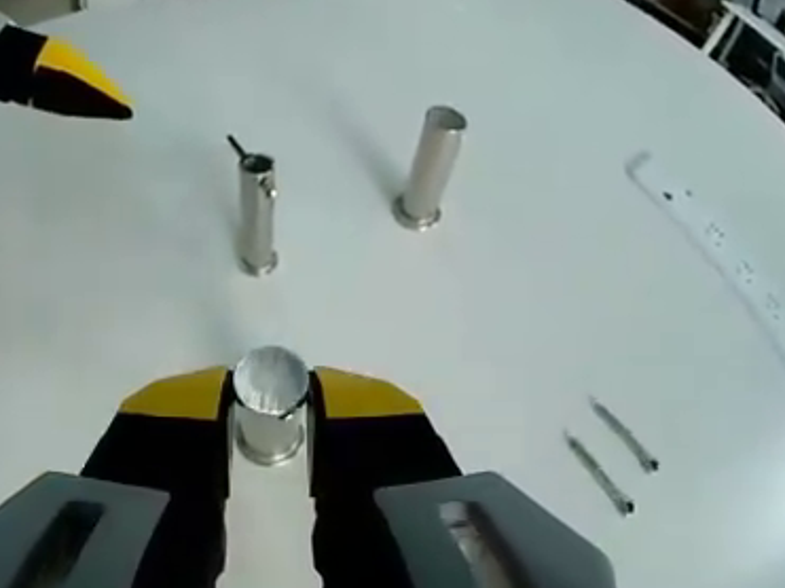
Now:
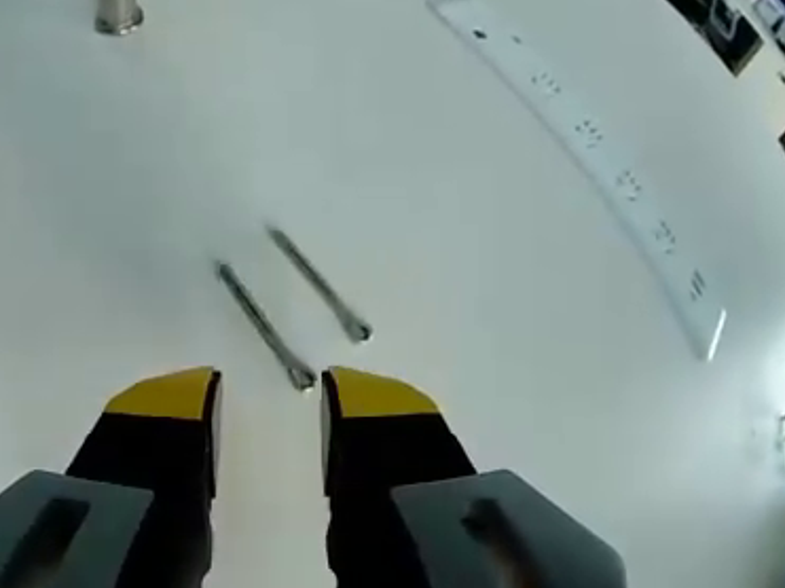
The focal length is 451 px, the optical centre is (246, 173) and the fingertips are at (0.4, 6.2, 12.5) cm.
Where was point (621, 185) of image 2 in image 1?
[739, 271]
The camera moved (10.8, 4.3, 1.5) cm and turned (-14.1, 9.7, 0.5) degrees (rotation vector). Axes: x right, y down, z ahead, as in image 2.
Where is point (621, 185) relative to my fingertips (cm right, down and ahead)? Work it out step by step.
Match in image 1: (739, 271)
Lens distortion: too large to triangulate
Depth by eye ≈ 20.3 cm
Right of the camera ≈ 22.6 cm
Down from the camera ≈ 0.7 cm
Offset = (right, down, depth) - fingertips = (22.6, 0.7, 20.3) - (0.4, 6.2, 12.5) = (22.2, -5.5, 7.8) cm
Between the fingers? no
